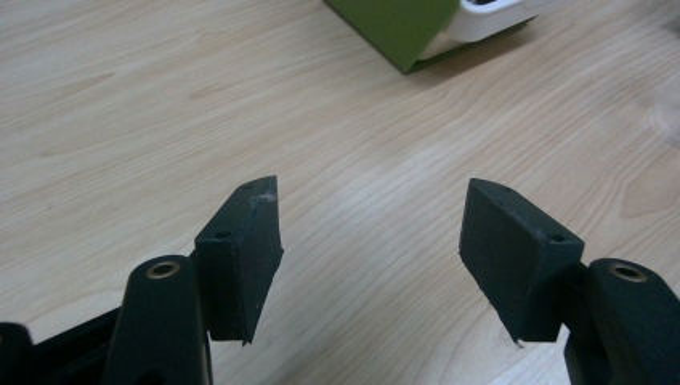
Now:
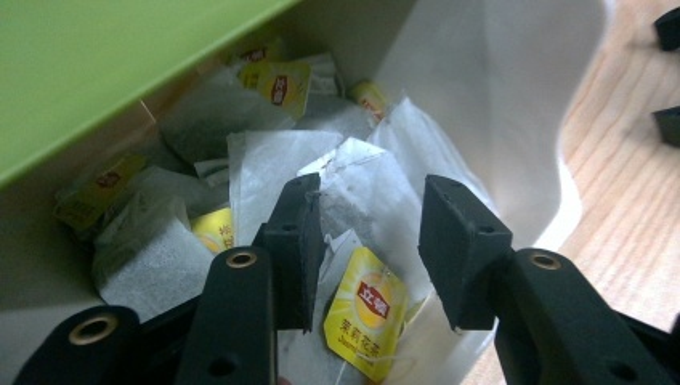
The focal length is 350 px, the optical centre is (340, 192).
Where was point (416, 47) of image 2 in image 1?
out of view
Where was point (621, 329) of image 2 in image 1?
on the gripper
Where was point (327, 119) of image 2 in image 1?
out of view
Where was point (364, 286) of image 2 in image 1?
out of view
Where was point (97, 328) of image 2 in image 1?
on the gripper
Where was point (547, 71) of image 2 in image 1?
out of view
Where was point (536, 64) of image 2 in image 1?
out of view
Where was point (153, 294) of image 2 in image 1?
out of view
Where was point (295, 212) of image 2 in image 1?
on the gripper
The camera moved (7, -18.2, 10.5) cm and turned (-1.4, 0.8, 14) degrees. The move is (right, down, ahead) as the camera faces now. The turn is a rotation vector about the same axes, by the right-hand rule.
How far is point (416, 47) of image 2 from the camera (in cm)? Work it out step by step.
Match in image 1: out of view, so can't triangulate
Estimated depth ~ 12.2 cm
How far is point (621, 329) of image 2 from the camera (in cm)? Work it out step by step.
Match in image 1: it moves with the camera, so can't triangulate
Estimated depth ~ 5.3 cm
